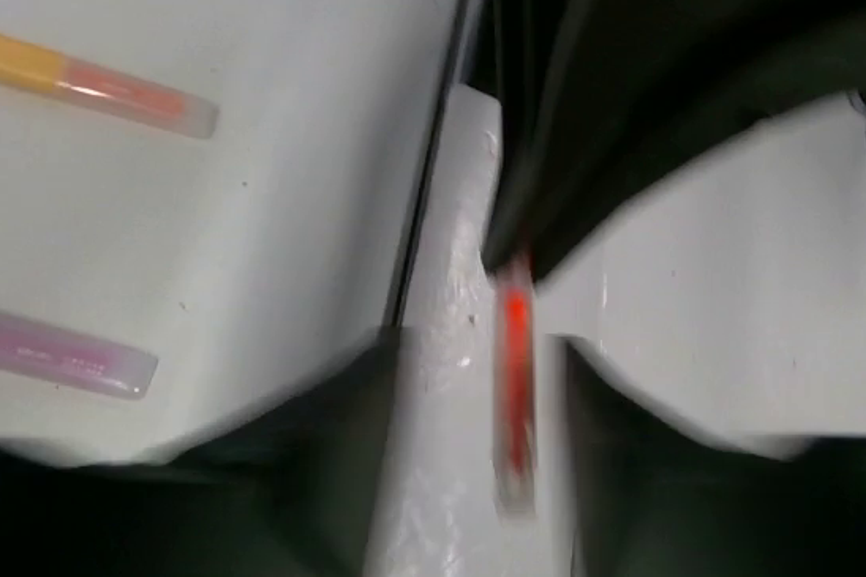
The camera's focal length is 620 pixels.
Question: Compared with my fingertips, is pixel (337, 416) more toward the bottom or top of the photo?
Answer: bottom

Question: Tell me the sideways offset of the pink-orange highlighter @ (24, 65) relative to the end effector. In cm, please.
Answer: 23.8 centimeters left

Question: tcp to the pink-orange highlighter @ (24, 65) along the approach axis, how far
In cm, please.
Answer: approximately 19.7 centimeters

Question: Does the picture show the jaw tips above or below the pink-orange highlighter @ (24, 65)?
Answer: below

